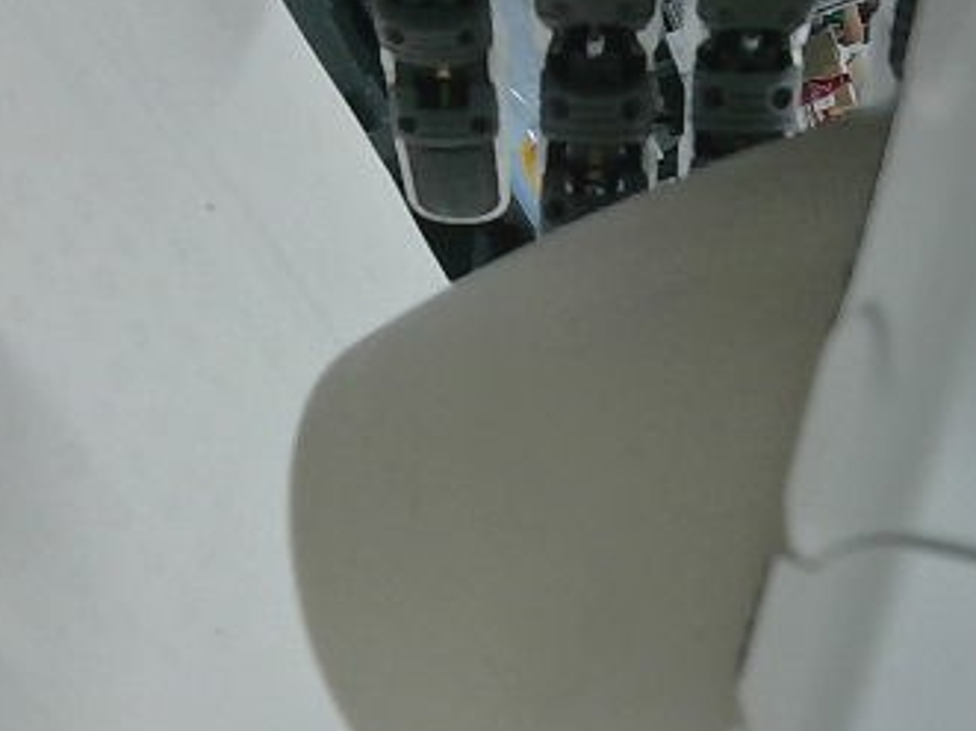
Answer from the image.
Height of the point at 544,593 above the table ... 16.9 cm
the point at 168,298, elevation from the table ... 0.0 cm
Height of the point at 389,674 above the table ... 15.0 cm
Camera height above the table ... 21.0 cm
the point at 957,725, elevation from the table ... 20.1 cm
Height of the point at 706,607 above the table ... 18.2 cm
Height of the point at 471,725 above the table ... 15.6 cm
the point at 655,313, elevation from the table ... 18.5 cm
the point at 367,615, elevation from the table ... 14.9 cm
